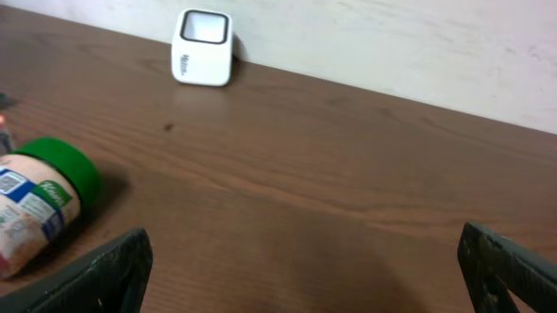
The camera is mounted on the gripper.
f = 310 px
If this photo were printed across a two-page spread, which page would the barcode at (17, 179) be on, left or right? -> left
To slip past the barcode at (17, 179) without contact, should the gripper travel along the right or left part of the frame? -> right
